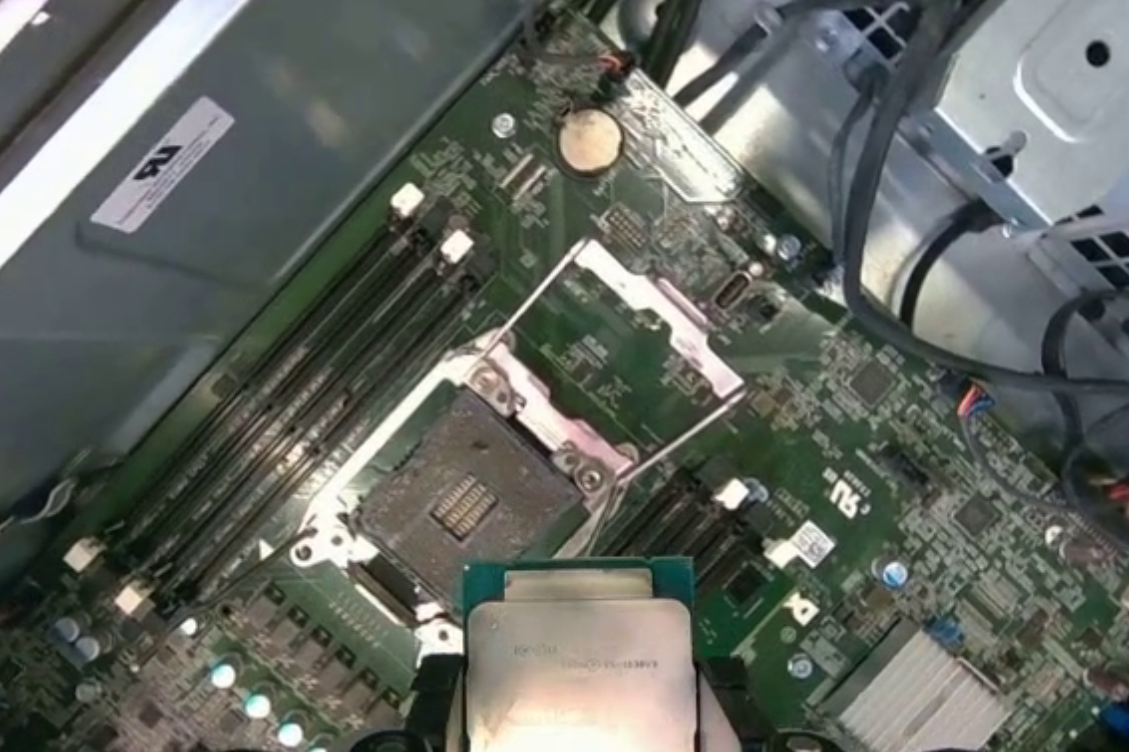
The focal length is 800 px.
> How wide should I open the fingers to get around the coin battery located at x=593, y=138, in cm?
2.0 cm
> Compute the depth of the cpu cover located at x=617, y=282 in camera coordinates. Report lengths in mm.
258 mm
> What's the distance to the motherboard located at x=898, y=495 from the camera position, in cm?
26.5 cm
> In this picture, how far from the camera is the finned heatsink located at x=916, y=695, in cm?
25.9 cm
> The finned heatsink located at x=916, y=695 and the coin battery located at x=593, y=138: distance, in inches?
8.3 in
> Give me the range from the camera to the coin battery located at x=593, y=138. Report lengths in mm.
251 mm
